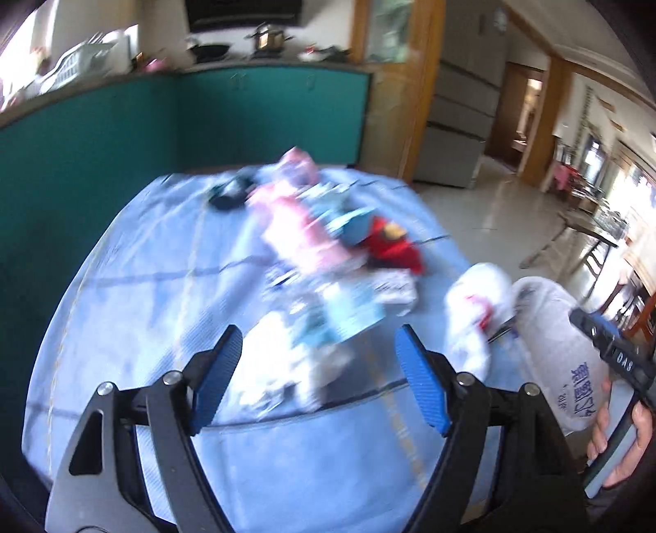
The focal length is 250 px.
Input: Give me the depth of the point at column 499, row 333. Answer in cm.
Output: The depth is 21.8 centimeters.
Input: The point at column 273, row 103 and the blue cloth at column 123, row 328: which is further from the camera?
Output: The point at column 273, row 103.
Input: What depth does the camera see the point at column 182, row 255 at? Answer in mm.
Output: Roughly 269 millimeters from the viewpoint.
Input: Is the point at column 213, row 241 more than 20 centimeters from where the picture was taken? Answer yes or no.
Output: Yes
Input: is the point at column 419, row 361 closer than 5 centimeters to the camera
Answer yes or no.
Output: No
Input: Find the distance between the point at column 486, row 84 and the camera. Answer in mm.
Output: About 1184 millimeters from the camera.
